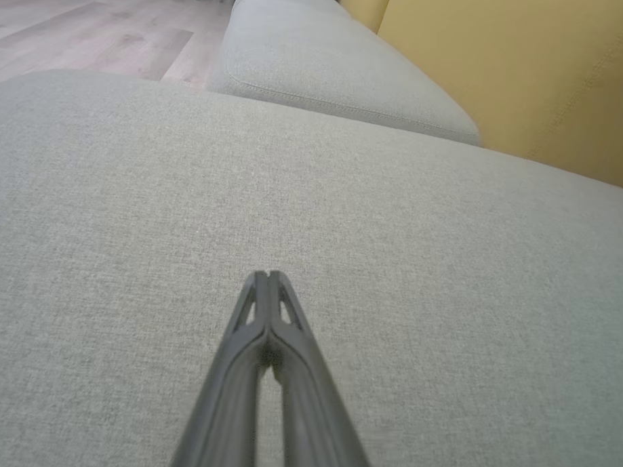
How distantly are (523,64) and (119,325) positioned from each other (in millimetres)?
865

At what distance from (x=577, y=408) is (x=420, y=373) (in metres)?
0.10

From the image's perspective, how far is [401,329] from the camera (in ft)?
0.65

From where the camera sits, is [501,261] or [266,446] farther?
[501,261]

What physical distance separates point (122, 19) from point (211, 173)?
2.38m

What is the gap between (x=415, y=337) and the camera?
19.8 cm

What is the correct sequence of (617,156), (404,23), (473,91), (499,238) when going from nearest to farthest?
1. (499,238)
2. (617,156)
3. (473,91)
4. (404,23)

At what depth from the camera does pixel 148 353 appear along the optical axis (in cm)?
14.6

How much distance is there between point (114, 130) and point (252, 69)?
1.335 feet

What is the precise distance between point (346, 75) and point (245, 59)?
0.20 metres

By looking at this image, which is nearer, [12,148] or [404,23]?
[12,148]

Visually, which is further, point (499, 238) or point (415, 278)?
point (499, 238)

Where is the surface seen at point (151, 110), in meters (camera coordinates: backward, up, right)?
(-0.316, 0.123, -0.158)

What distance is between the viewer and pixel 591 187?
0.49 metres

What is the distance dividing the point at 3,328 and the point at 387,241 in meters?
0.23

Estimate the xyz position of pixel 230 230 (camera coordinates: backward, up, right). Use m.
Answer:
(-0.214, 0.002, -0.054)

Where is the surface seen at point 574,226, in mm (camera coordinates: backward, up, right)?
(-352, 6, 256)

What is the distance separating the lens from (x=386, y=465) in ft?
0.49

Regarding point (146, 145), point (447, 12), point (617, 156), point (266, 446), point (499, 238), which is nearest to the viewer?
point (266, 446)

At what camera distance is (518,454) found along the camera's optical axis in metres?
0.17

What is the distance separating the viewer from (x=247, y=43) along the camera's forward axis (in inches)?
28.43

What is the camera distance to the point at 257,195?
0.25 metres

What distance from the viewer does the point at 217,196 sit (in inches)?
9.25
